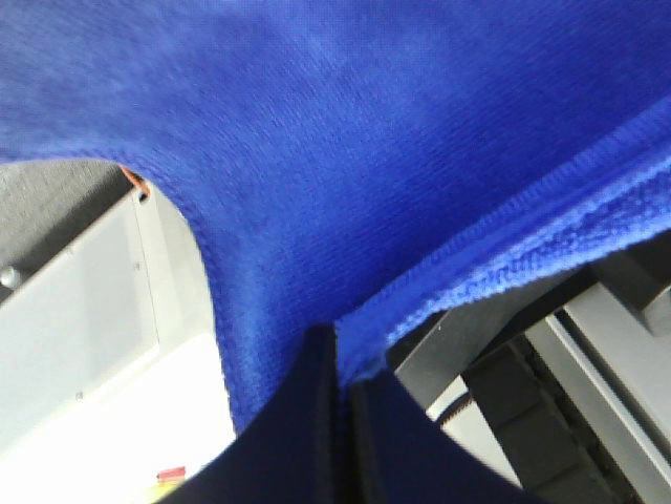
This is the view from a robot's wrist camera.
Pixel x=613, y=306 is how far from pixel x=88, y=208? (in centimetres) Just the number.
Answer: 96.6
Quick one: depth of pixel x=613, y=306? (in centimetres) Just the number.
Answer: 28.6
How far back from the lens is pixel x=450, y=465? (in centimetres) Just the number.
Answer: 6.7
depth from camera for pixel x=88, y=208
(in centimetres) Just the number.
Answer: 101.4
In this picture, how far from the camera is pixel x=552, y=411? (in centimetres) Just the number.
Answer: 28.1
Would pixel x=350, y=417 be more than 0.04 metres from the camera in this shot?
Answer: yes
